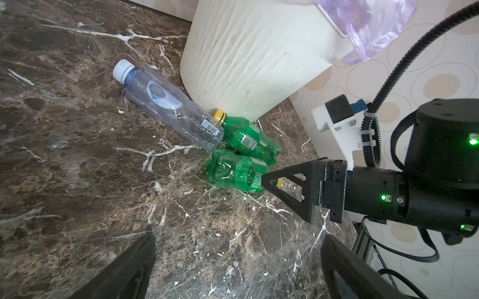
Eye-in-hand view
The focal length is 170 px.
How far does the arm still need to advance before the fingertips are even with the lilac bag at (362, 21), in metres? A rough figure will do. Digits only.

0.15

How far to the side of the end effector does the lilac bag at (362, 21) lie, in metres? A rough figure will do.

right: 0.14

